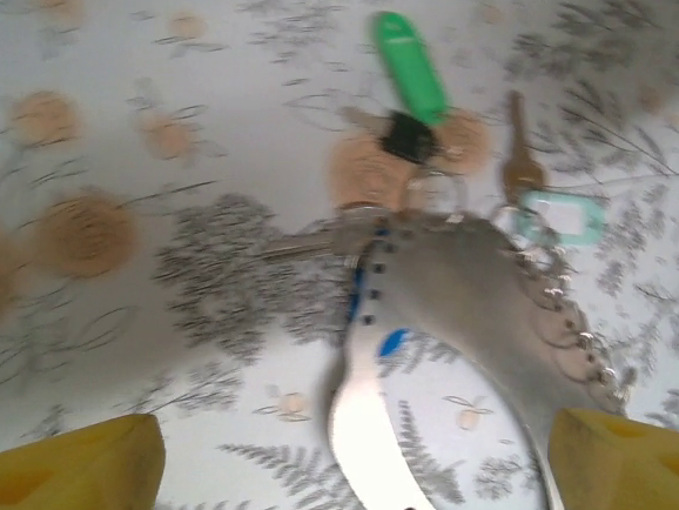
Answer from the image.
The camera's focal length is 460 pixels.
camera-to-spot at pixel (42, 384) distance (meters)	0.14
the spot at pixel (503, 341) distance to camera (meters)	0.19
the spot at pixel (555, 406) distance from the spot at pixel (42, 384) (meters)	0.20
the spot at pixel (37, 478) depth value (meters)	0.07
the spot at pixel (666, 343) vs the spot at pixel (498, 409) closest	spot at pixel (498, 409)
